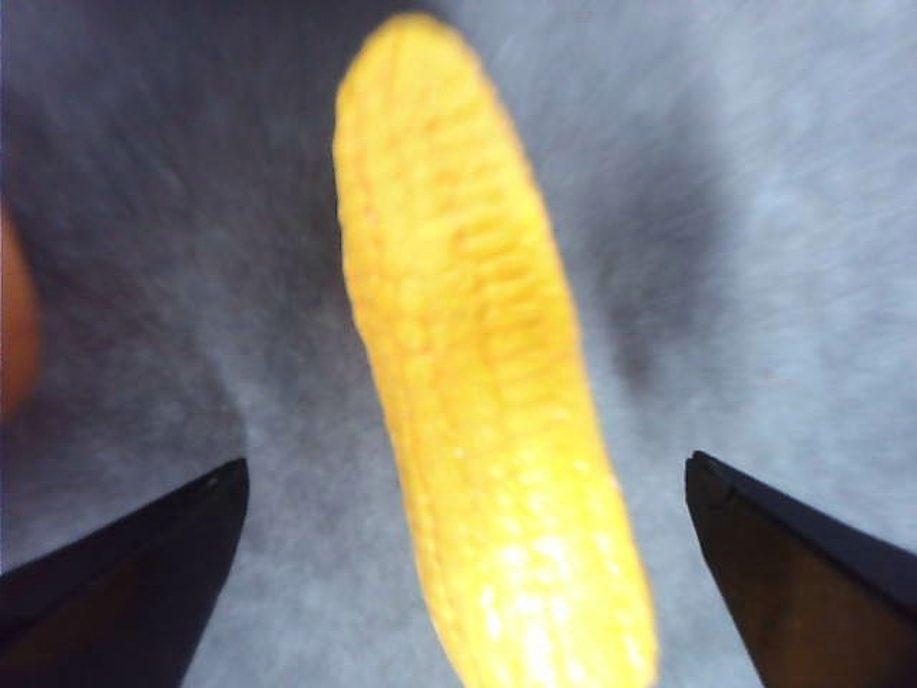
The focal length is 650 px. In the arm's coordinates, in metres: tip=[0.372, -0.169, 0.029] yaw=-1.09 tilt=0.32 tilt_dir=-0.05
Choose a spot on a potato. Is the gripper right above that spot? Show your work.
Potato: at (12, 314)
Going straight down, the gripper lands at: (469, 476)
Error right in the image ≈ -0.073 m
Error up in the image ≈ 0.035 m
Image right, in the arm's axes = (cos(yaw), sin(yaw)) = (cos(-1.09), sin(-1.09)) = (0.462, -0.887)
Image up, in the arm's axes = (-sin(yaw), cos(yaw)) = (0.887, 0.462)
Move = error right * image right + error up * image up = -0.073 * (0.462, -0.887) + 0.035 * (0.887, 0.462) = (-0.003, 0.081) m
New position = tip + move = (0.372, -0.169) + (-0.003, 0.081) = (0.369, -0.088) m
Length of the move = sqrt((-0.003)^2 + 0.081^2) = 0.081 m
Lined up (within 0.02 m)? 0.081 >= 0.02, so no
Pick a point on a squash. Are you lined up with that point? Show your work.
Squash: at (480, 387)
Going straight down, the gripper lands at: (469, 476)
Error right in the image ≈ -0.001 m
Error up in the image ≈ 0.022 m
Image right, in the arm's axes = (cos(yaw), sin(yaw)) = (cos(-1.09), sin(-1.09)) = (0.462, -0.887)
Image up, in the arm's axes = (-sin(yaw), cos(yaw)) = (0.887, 0.462)
Move = error right * image right + error up * image up = -0.001 * (0.462, -0.887) + 0.022 * (0.887, 0.462) = (0.019, 0.011) m
New position = tip + move = (0.372, -0.169) + (0.019, 0.011) = (0.391, -0.158) m
Length of the move = sqrt(0.019^2 + 0.011^2) = 0.022 m
Lined up (within 0.02 m)? 0.022 >= 0.02, so no
